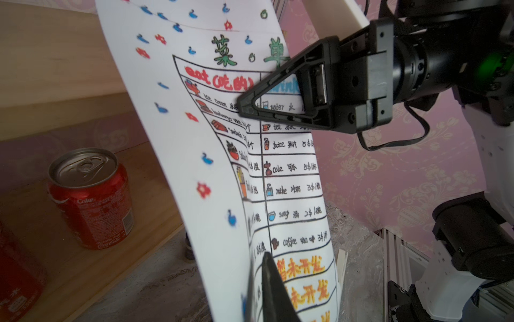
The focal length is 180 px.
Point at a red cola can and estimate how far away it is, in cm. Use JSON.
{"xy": [89, 201], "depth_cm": 17.6}
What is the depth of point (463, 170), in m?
0.549
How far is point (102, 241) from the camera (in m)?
0.220
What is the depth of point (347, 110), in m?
0.133
